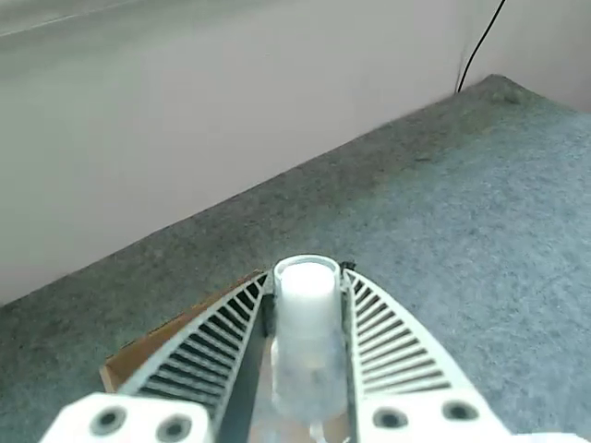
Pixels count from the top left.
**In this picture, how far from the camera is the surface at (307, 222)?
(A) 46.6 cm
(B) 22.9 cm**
(A)

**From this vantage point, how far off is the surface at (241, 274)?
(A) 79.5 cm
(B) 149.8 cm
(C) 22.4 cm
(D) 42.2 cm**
(D)

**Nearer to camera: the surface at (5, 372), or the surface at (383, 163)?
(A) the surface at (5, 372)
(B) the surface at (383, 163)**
(A)

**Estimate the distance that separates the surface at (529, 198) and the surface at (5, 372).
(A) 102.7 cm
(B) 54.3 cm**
(B)

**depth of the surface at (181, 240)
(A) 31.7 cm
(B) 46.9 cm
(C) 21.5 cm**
(B)

